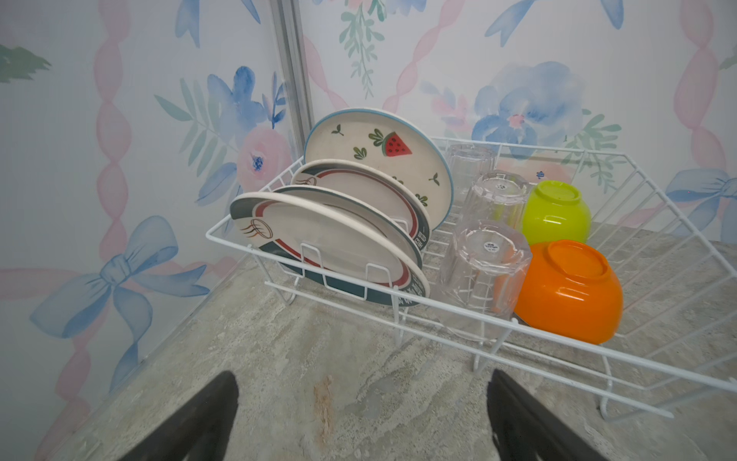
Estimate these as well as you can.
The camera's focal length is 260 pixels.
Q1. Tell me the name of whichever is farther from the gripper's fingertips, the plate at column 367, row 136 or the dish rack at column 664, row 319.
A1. dish rack

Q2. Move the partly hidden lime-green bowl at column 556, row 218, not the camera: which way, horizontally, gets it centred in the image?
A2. left

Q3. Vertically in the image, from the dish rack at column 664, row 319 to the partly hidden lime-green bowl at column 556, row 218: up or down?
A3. up

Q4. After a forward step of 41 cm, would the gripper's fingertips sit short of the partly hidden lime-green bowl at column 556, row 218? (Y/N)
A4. N.

